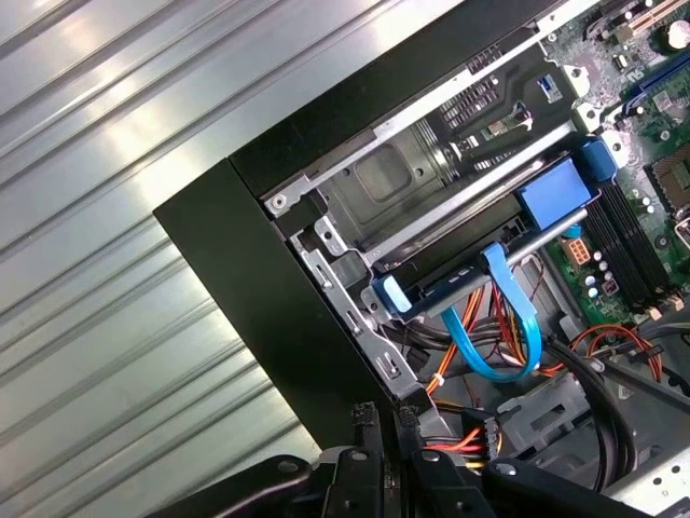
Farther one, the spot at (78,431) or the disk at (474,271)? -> spot at (78,431)
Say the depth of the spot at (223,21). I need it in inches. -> 12.7
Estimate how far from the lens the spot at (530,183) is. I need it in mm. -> 184
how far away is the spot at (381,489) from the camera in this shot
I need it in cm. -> 9.7
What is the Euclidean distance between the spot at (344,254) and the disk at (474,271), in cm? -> 5.9
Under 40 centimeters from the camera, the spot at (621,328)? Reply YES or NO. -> YES
